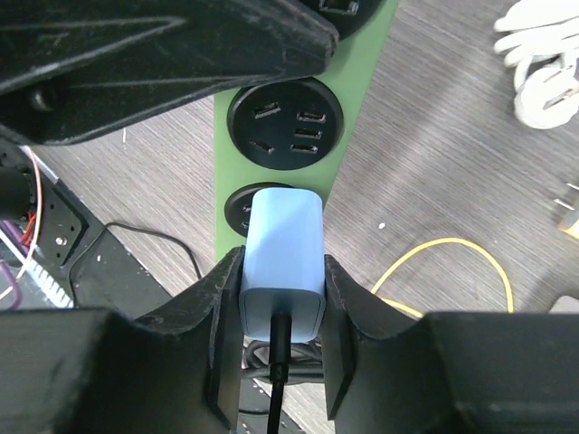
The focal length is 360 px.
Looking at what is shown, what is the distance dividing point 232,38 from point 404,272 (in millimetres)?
242

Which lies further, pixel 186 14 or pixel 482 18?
pixel 482 18

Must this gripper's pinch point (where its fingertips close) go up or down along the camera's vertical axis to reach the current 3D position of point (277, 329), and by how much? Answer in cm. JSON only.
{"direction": "down", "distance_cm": 1.8}

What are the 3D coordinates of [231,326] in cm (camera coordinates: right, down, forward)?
(-1.7, 3.2, 10.2)

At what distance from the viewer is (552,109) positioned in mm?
203

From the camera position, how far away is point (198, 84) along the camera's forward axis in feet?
0.305

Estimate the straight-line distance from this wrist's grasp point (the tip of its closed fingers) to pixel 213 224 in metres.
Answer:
0.205

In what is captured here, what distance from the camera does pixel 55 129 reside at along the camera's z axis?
0.298 ft

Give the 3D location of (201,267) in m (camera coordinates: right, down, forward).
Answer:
(-0.088, 0.050, 0.349)

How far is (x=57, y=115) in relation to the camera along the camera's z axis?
9.1 centimetres

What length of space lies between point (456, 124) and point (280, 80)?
0.688 feet

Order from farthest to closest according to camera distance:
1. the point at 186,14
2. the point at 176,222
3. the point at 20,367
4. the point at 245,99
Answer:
1. the point at 176,222
2. the point at 245,99
3. the point at 186,14
4. the point at 20,367

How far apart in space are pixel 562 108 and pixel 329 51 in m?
0.187

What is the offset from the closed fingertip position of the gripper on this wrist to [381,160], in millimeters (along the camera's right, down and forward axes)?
(75, -63, 132)

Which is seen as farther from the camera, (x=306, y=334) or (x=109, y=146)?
(x=109, y=146)

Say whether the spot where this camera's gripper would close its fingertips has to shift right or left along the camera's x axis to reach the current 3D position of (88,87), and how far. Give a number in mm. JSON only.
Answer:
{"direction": "left", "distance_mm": 49}

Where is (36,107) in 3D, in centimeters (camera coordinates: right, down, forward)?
(-6.3, -2.7, 8.7)

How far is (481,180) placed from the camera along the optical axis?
25.7cm

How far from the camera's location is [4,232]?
0.452m

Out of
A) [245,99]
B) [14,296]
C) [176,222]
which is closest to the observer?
[245,99]

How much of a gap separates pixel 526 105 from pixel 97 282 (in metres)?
0.429

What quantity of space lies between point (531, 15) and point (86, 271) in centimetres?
46.1

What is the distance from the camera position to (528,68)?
23.9cm

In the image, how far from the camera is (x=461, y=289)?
26.7 cm

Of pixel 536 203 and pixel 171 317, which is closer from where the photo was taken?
pixel 171 317

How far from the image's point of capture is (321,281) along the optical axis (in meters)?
0.113

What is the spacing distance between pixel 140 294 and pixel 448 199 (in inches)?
12.39
